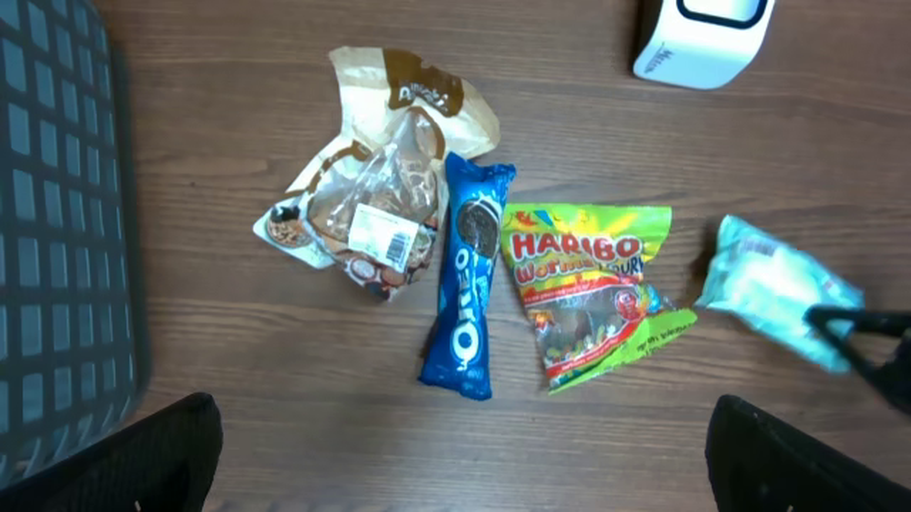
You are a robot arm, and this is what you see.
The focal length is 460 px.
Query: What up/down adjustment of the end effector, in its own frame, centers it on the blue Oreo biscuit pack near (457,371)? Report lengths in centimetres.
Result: Down by 16.5cm.
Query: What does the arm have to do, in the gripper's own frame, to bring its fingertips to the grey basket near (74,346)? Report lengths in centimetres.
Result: Left by 23.0cm; down by 9.7cm; forward by 15.2cm.
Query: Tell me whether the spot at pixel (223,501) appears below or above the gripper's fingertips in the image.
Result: Below.
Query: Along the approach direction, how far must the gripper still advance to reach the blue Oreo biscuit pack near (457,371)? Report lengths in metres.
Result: ~0.212m.
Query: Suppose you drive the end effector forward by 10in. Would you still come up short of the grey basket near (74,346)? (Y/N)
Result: N.
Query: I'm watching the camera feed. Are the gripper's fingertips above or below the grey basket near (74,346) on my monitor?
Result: Below.
